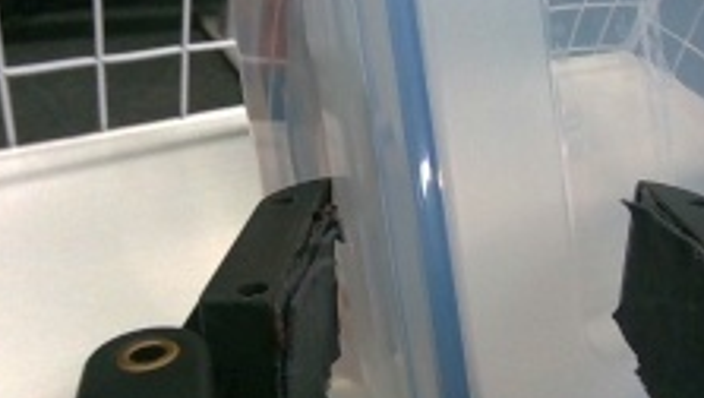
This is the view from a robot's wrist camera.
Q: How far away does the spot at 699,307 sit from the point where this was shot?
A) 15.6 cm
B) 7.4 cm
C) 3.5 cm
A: B
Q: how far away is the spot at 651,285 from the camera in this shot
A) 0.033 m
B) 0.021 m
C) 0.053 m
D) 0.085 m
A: D
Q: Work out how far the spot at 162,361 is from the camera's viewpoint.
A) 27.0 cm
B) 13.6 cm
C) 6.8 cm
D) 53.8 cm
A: C
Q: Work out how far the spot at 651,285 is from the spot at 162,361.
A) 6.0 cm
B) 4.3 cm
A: A
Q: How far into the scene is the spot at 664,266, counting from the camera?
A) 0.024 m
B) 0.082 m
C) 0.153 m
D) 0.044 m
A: B
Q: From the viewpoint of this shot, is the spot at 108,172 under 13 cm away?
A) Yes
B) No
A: B
